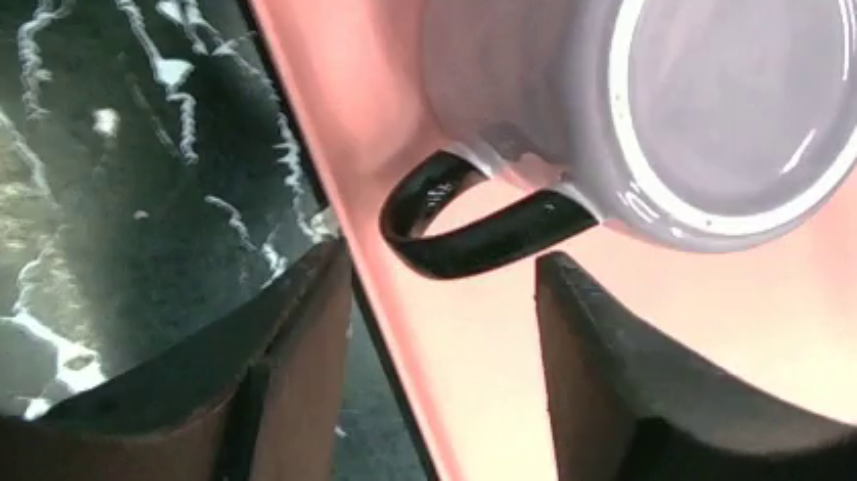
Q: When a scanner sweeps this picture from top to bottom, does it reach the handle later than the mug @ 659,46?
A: yes
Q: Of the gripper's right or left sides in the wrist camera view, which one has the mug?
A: right
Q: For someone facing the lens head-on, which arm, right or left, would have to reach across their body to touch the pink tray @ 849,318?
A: right
